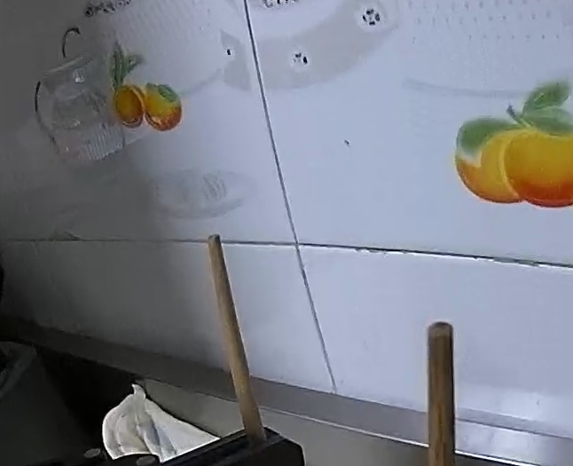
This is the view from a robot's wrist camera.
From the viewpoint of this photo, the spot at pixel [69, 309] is 526 mm away.
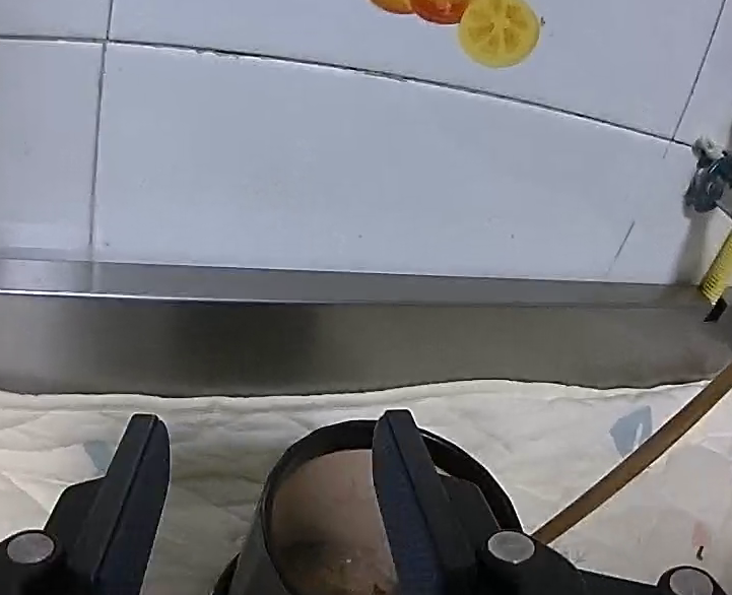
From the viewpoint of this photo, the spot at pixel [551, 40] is 287 mm away.
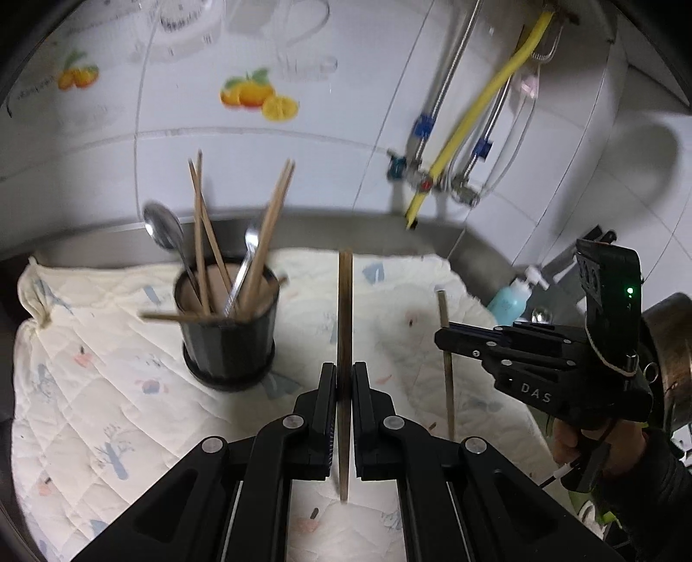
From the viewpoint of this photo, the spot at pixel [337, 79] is 255 mm away.
